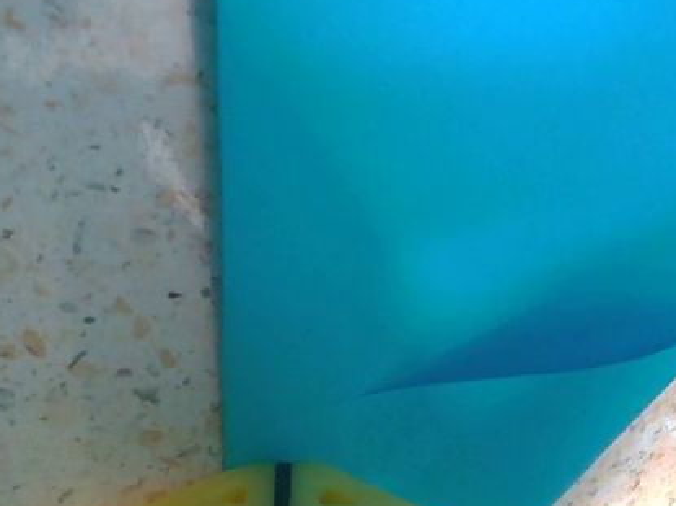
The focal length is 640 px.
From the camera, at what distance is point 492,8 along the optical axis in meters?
0.076

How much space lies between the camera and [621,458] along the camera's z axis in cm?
15.2

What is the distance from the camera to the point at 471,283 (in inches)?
3.76

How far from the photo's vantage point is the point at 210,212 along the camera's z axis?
6.8 cm

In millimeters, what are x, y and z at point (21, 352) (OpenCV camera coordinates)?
(-33, 10, 63)

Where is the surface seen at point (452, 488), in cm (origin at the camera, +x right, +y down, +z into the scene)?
(2.0, 4.2, 11.5)

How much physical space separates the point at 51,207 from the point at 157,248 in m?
0.012

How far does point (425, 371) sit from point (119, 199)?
2.20 inches

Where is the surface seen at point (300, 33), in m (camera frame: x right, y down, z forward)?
(-0.004, -0.022, 0.064)

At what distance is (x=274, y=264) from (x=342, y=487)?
0.030 m

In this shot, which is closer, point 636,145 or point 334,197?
point 334,197

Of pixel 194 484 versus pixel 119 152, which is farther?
pixel 194 484

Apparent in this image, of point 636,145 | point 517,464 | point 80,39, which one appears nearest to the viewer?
point 80,39

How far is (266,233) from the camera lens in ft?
0.237

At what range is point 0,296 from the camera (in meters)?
0.059

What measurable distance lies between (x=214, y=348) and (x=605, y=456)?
0.108m

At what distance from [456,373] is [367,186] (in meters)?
0.040

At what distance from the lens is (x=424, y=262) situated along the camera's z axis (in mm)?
88

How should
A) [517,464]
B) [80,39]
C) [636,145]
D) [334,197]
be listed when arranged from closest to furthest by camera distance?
1. [80,39]
2. [334,197]
3. [636,145]
4. [517,464]

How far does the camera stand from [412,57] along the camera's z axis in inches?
2.88

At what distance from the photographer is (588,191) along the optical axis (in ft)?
0.330

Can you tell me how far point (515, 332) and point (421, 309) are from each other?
0.89 inches
